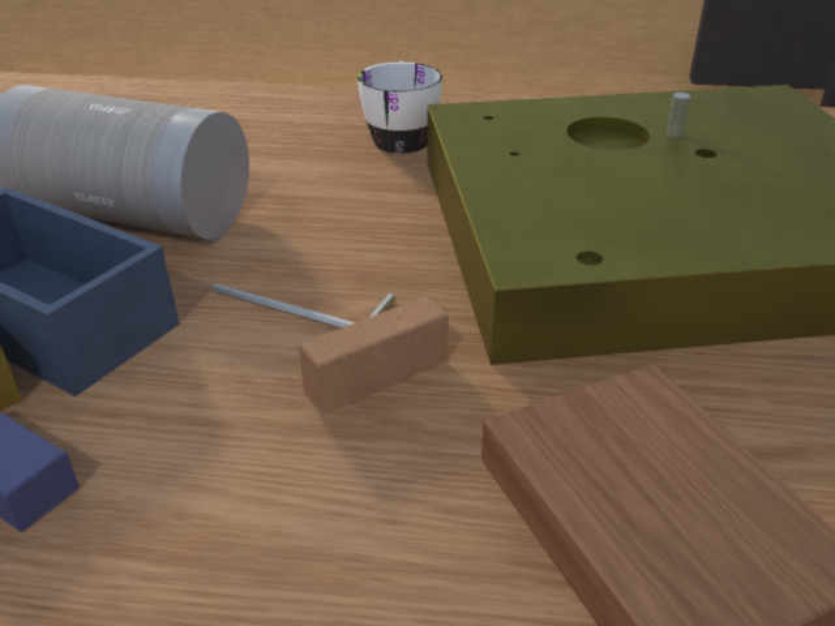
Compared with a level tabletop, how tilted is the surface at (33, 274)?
about 0°
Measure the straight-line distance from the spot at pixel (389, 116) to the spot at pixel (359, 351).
about 206 mm
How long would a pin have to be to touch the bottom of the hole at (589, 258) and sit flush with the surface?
about 3 mm
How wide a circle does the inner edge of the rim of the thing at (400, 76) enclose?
about 45 mm
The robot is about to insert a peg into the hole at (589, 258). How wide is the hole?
about 10 mm
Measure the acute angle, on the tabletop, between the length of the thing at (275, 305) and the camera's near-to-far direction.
about 65°
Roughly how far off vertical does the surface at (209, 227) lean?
about 0°
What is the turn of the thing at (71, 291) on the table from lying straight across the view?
about 32°
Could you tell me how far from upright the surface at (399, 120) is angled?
about 11°
